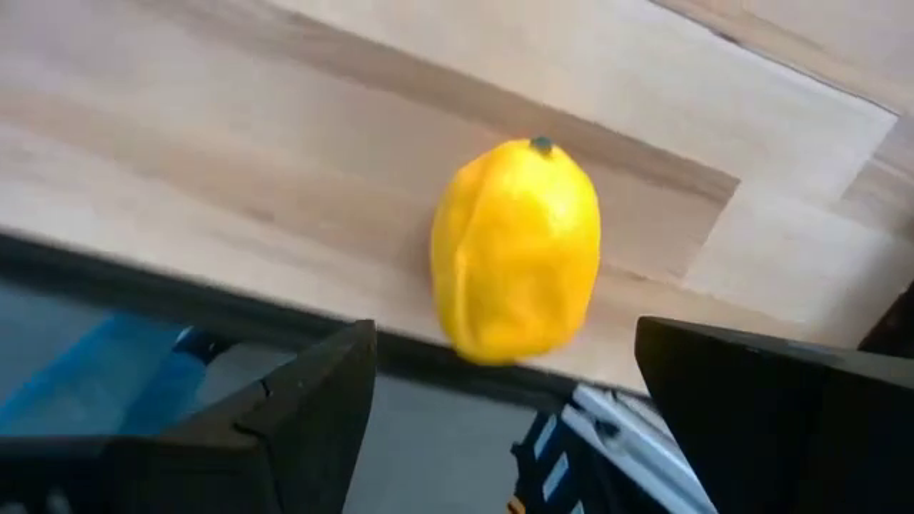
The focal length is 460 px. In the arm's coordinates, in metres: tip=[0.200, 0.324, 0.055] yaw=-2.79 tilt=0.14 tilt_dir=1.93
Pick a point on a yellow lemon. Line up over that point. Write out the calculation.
Yellow lemon: pixel (516, 250)
Spot straight below the gripper: (507, 310)
Offset right in the image: about 0.002 m
Offset up in the image: about 0.016 m
Image right, in the arm's axes = (cos(yaw), sin(yaw)) = (cos(-2.79), sin(-2.79)) = (-0.939, -0.344)
Image up, in the arm's axes = (-sin(yaw), cos(yaw)) = (0.344, -0.939)
Move = offset right * image right + offset up * image up = 0.002 * (-0.939, -0.344) + 0.016 * (0.344, -0.939) = (0.004, -0.016) m
Target = tip + move = (0.200, 0.324) + (0.004, -0.016) = (0.204, 0.308) m
Length of the move = sqrt(0.004^2 + (-0.016)^2) = 0.016 m
Already lined up (within 0.02 m)? 0.016 < 0.02, so yes
